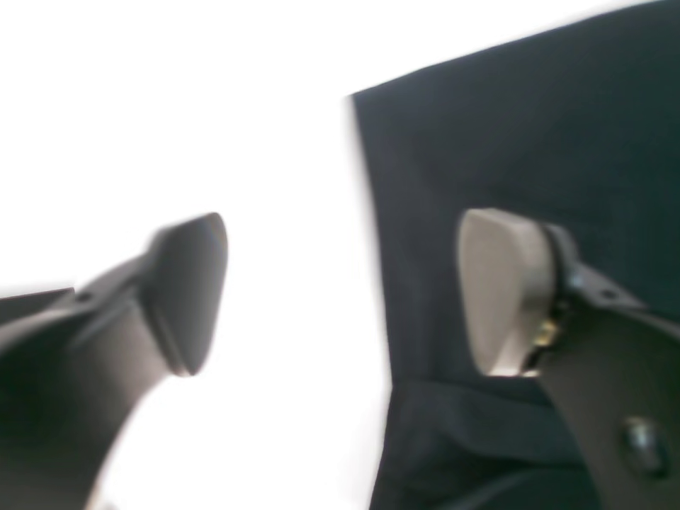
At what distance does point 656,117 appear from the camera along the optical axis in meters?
0.179

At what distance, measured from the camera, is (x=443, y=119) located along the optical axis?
8.22 inches

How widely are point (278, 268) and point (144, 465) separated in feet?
0.607

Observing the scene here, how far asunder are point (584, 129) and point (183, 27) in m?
0.252

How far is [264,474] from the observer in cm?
25.4

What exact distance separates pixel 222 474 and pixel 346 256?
0.176 meters

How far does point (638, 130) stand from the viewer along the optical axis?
0.594 feet

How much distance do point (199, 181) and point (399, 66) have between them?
0.145m

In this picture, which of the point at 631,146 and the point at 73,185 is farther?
the point at 73,185

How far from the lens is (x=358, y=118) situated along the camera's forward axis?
224 millimetres

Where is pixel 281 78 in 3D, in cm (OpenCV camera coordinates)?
(-3.6, -10.8, 23.8)

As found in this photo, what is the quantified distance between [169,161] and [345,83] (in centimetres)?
13.0

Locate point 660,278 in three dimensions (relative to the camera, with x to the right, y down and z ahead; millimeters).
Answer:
(157, 11, 181)

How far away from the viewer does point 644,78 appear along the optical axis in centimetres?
17.9

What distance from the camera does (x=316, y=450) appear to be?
0.790 ft

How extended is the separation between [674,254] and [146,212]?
0.312 meters

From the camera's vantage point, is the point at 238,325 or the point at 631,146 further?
the point at 238,325

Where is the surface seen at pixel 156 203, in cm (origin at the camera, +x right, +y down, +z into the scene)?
(-12.5, -3.5, 27.0)

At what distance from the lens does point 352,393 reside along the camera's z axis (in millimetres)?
231

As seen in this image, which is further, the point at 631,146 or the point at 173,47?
the point at 173,47

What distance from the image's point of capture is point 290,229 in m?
0.240
